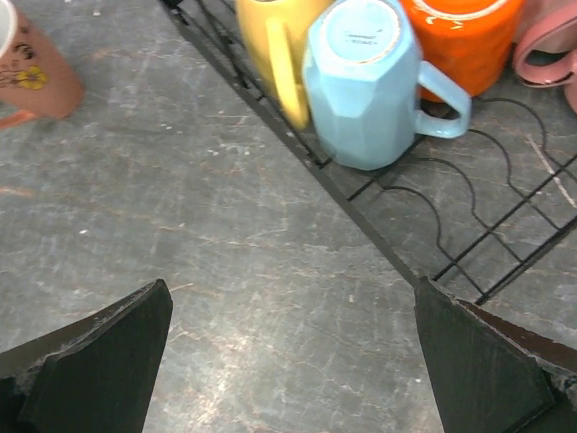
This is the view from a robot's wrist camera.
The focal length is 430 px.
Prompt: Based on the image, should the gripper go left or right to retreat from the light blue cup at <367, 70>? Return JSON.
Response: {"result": "left"}

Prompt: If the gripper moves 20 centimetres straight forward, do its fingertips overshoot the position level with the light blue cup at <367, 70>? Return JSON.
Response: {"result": true}

